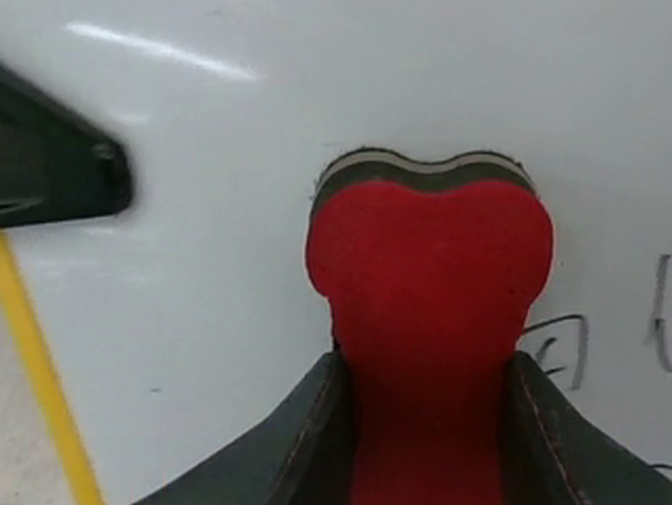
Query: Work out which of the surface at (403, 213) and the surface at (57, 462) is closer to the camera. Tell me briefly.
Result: Should be the surface at (403, 213).
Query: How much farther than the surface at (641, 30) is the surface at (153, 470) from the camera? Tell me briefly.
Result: 1.6 inches more distance.
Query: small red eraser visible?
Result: yes
